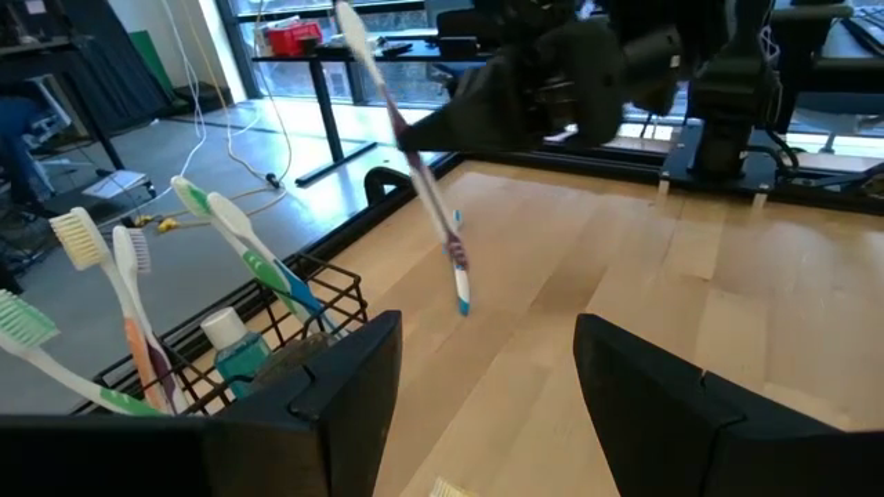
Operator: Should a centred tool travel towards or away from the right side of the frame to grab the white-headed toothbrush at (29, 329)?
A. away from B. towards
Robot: A
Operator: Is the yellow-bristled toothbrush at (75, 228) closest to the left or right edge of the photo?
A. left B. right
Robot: A
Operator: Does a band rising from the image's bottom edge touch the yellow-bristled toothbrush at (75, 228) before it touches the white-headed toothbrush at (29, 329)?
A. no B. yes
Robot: A
